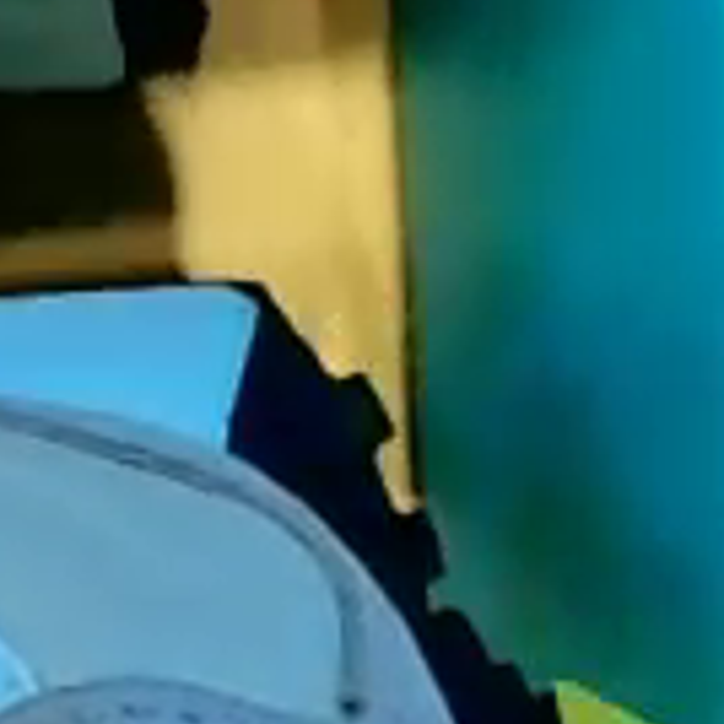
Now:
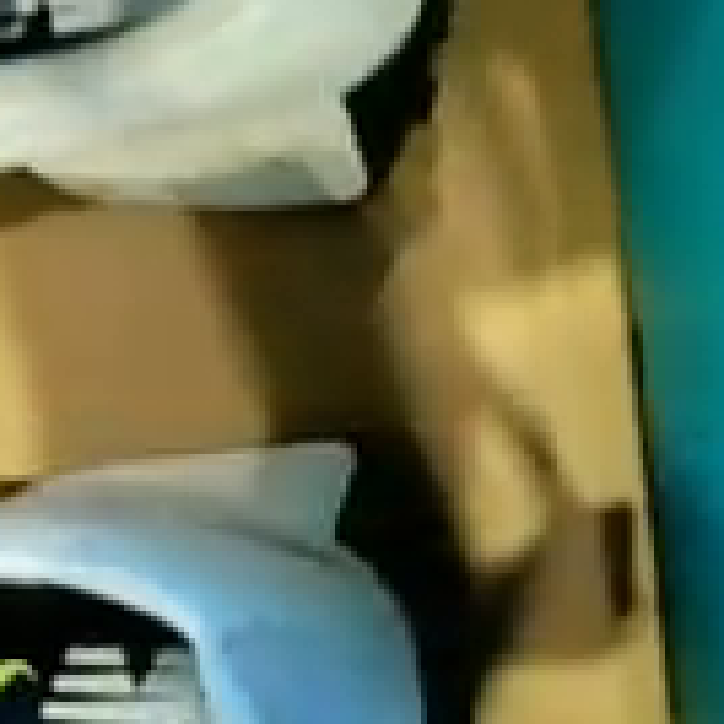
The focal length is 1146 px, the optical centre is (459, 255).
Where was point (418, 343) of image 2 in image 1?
[156, 246]
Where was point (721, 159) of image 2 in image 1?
[535, 89]
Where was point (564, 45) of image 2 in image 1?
out of view
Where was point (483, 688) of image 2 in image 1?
hidden
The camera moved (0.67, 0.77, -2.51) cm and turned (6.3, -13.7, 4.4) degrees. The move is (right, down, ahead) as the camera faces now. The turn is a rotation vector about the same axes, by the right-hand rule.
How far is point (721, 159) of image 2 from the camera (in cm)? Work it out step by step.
In image 1: (535, 89)
Lens distortion: small
Corrected for the turn = (535, 89) rotated by (-6.3, 13.7, -4.4) degrees = (809, 196)
Shift in x = 809 - 721 = 88 px
Pixels from centre = 809 - 459 = 350 px
Depth = (focal length × move right - pixels from centre × move ahead) / shift = (1146 × 0.67 - 350 × (-2.51)) / 88 = (767.82 - (-878.5)) / 88 = 1646.32 / 88 = 18.7 cm
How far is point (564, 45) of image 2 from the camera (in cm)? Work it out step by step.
In image 1: out of view, so can't triangulate
Estimated depth ≈ 27.3 cm
